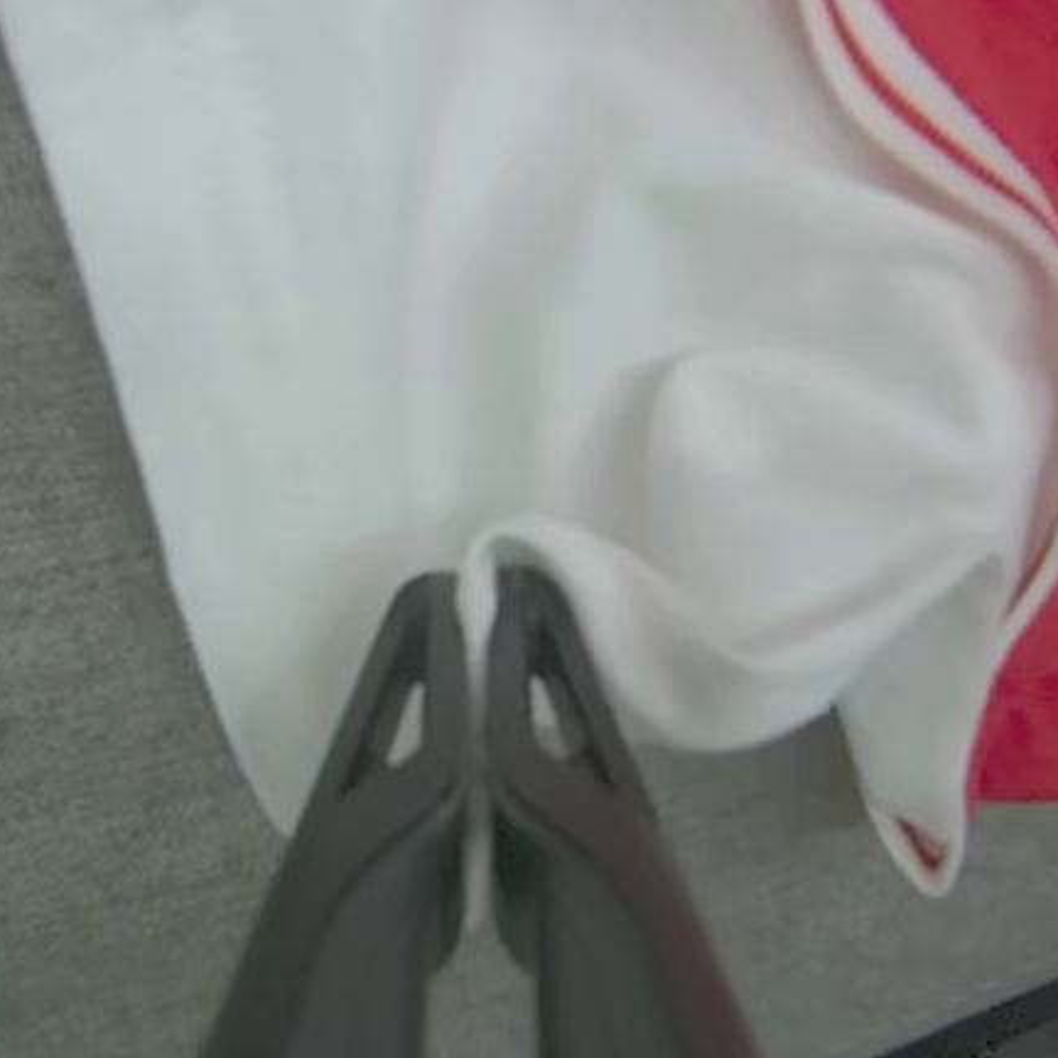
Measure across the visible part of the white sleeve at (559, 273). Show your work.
Physical size ≈ 7.9 cm
Edge pixels: (126, 411), (893, 168)
Apparent size = √((893 - 126)² + (411 - 168)²) = 805 px
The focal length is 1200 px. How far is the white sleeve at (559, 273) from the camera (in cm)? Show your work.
Distance = focal length · physical size / apparent size = 1200 · 7.9 / 805 = 11.8 cm
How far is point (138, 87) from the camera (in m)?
0.110
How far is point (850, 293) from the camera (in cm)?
11.7
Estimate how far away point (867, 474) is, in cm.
11.8
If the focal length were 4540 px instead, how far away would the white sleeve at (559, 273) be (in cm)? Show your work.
Distance = focal length · physical size / apparent size = 4540 · 7.9 / 805 = 44.6 cm
